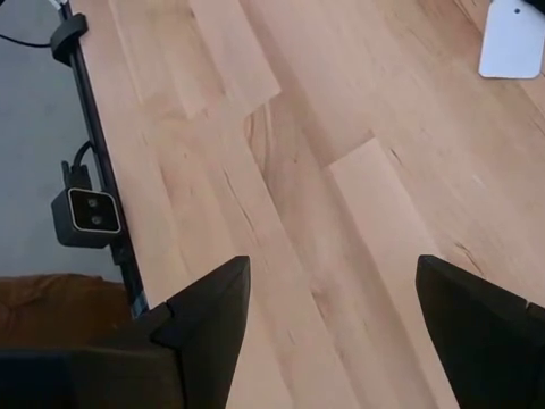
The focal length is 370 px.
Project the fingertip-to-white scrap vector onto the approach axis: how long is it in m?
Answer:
0.164 meters
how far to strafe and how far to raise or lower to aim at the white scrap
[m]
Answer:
right by 0.124 meters, up by 0.074 meters
